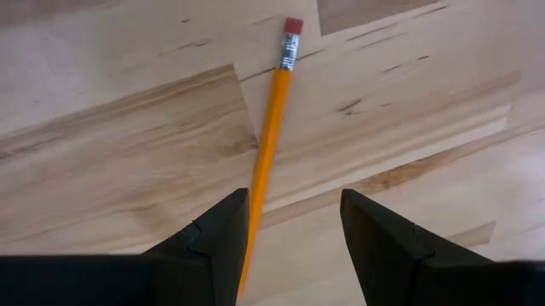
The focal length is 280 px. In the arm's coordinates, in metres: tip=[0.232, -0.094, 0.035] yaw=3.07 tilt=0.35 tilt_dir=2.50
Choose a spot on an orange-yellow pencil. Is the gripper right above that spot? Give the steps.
Orange-yellow pencil: pixel (294, 24)
Where the gripper would land: (273, 158)
Error right in the image ≈ 0.009 m
Error up in the image ≈ 0.062 m
Image right, in the arm's axes = (cos(yaw), sin(yaw)) = (cos(3.07), sin(3.07)) = (-0.997, 0.072)
Image up, in the arm's axes = (-sin(yaw), cos(yaw)) = (-0.072, -0.997)
Move = error right * image right + error up * image up = 0.009 * (-0.997, 0.072) + 0.062 * (-0.072, -0.997) = (-0.013, -0.061) m
New position = tip + move = (0.232, -0.094) + (-0.013, -0.061) = (0.219, -0.155) m
Distance to move = sqrt((-0.013)^2 + (-0.061)^2) = 0.062 m
Lined up (within 0.02 m)? 0.062 >= 0.02, so no
